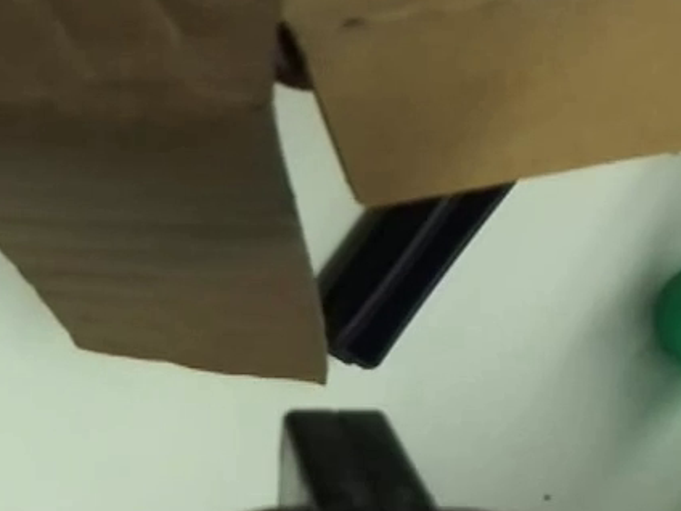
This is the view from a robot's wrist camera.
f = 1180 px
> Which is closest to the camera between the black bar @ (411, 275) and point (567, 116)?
Going with point (567, 116).
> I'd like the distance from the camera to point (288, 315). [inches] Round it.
Maybe 9 in.
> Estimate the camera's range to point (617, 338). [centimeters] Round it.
I'd estimate 36 cm.
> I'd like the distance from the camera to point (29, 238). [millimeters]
It's 210 mm away.
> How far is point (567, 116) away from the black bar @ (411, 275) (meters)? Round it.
They're about 0.13 m apart.
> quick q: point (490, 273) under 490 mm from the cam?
Yes.
